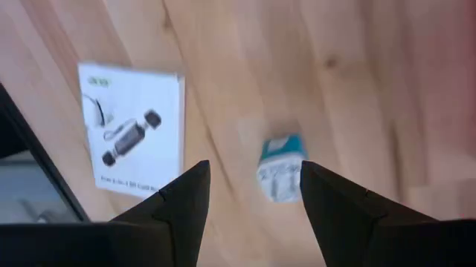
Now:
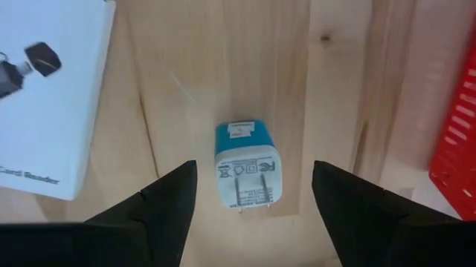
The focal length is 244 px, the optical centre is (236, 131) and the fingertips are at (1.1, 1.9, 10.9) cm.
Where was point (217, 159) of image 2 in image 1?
[258, 166]
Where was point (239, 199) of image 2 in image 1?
[277, 194]
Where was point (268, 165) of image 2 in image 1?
[293, 167]
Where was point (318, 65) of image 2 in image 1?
[330, 85]
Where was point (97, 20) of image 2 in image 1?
[176, 92]
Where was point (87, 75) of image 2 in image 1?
[175, 123]
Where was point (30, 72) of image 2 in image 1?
[147, 127]
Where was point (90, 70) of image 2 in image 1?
[176, 120]
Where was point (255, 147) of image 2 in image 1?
[283, 154]
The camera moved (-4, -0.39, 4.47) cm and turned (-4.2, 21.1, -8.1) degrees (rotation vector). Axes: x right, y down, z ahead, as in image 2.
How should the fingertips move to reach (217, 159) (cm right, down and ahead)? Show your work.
Match in image 1: (258, 166)
Lens distortion: small
Corrected for the turn = (258, 166) rotated by (4.2, -21.1, 8.1) degrees = (163, 145)
Disparity in x = 163 - 217 = -54 px
Pixels from centre = 163 - 236 = -73 px
Depth = (focal length * move right - pixels from centre * move ahead) / disparity = (244 * (-4) - (-73) * 4.47) / (-54) = (-976 - (-326.31)) / (-54) = -649.69 / (-54) = 12.0 cm
Right of the camera = (x - centre x) * depth / focal length = (217 - 236) * 12.0 / 244 = -0.9 cm
Down from the camera = (y - centre y) * depth / focal length = (159 - 131) * 12.0 / 244 = 1.4 cm
Offset = (right, down, depth) - fingertips = (-0.9, 1.4, 12.0) - (1.1, 1.9, 10.9) = (-2.0, -0.5, 1.1) cm
Between the fingers? maybe
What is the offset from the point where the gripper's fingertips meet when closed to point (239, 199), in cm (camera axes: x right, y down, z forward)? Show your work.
Match in image 1: (277, 194)
Lens distortion: small
Corrected for the turn = (277, 194) rotated by (4.2, -21.1, 8.1) degrees = (178, 174)
Disparity in x = 178 - 239 = -61 px
Pixels from centre = 178 - 236 = -58 px
Depth = (focal length * move right - pixels from centre * move ahead) / disparity = (244 * (-4) - (-58) * 4.47) / (-61) = (-976 - (-259.26)) / (-61) = -716.74 / (-61) = 11.7 cm
Right of the camera = (x - centre x) * depth / focal length = (239 - 236) * 11.7 / 244 = 0.1 cm
Down from the camera = (y - centre y) * depth / focal length = (199 - 131) * 11.7 / 244 = 3.3 cm
Offset = (right, down, depth) - fingertips = (0.1, 3.3, 11.7) - (1.1, 1.9, 10.9) = (-1.0, 1.4, 0.8) cm
Between the fingers? maybe
